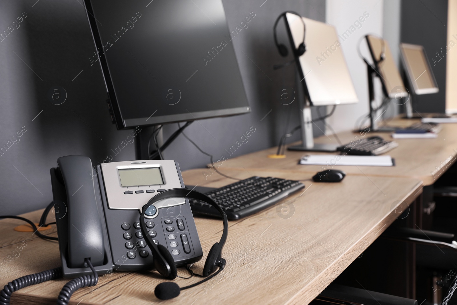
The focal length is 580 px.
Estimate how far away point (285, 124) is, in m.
2.183
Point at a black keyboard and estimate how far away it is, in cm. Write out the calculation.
Location: (246, 196)
Opposite edges: (192, 209), (302, 183)
Size in the image = sqrt((302 - 192)**2 + (209 - 183)**2) = 113 px
Real size ~ 23.6 cm
Distance = focal length * real size / size in the image = 580 * 23.6 / 113 = 121.1 cm
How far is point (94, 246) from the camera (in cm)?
89.8
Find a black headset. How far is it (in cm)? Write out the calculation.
Location: (165, 255)
Opposite edges: (175, 296), (189, 190)
Size in the image = sqrt((189 - 175)**2 + (296 - 190)**2) = 107 px
Real size ~ 16.6 cm
Distance = focal length * real size / size in the image = 580 * 16.6 / 107 = 90.0 cm
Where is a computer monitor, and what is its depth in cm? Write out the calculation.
Location: (318, 73)
Opposite edges: (314, 21), (325, 150)
Size in the image = sqrt((325 - 314)**2 + (150 - 21)**2) = 129 px
Real size ~ 43.0 cm
Distance = focal length * real size / size in the image = 580 * 43.0 / 129 = 193.3 cm
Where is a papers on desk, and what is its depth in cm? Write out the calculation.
Location: (347, 160)
Opposite edges: (300, 160), (394, 161)
Size in the image = sqrt((394 - 300)**2 + (161 - 160)**2) = 94 px
Real size ~ 26.4 cm
Distance = focal length * real size / size in the image = 580 * 26.4 / 94 = 162.9 cm
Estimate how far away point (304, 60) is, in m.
1.797
